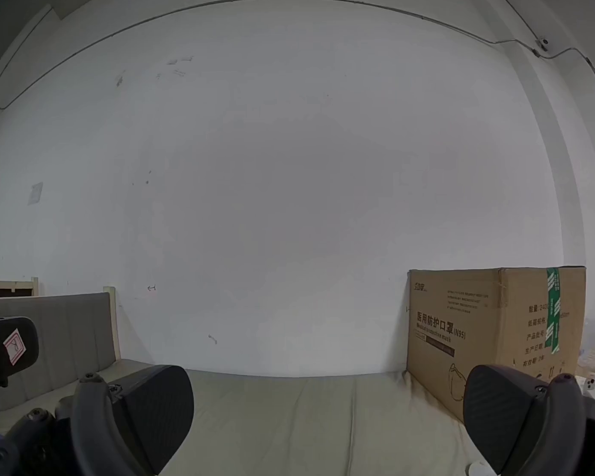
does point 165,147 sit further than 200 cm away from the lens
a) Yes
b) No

b)

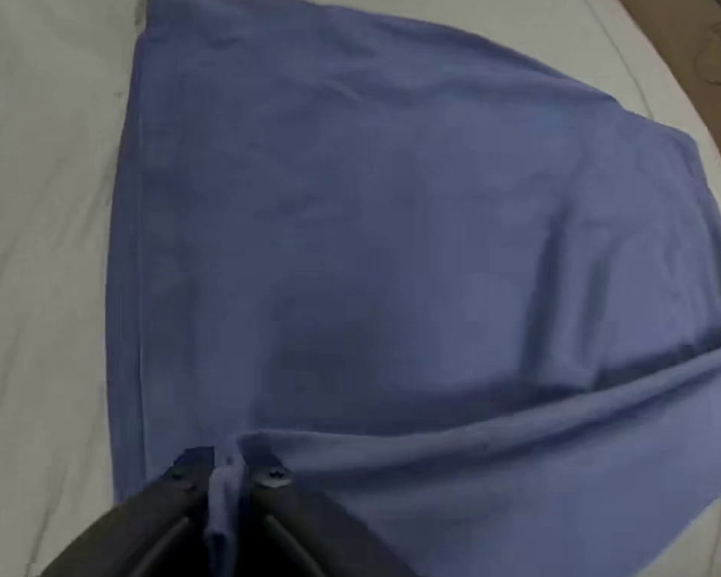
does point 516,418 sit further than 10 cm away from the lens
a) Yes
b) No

a)

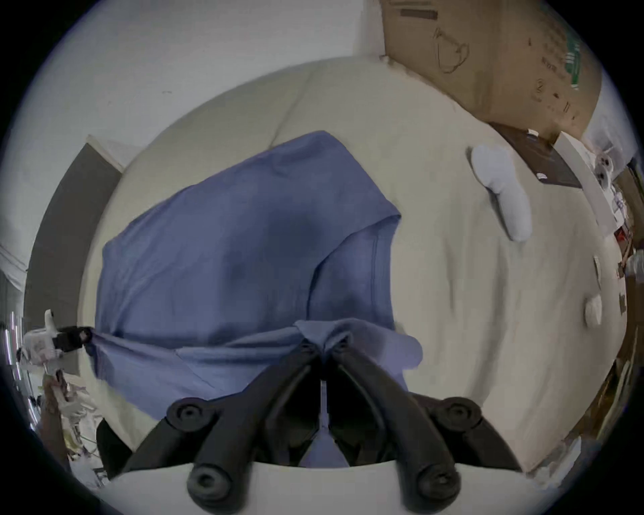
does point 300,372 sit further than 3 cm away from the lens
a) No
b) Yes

b)

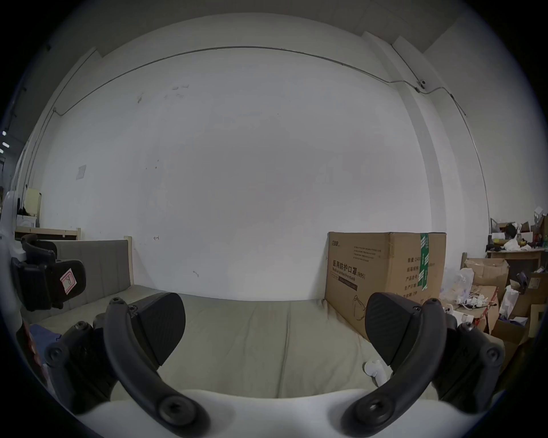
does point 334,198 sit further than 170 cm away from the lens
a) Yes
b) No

b)

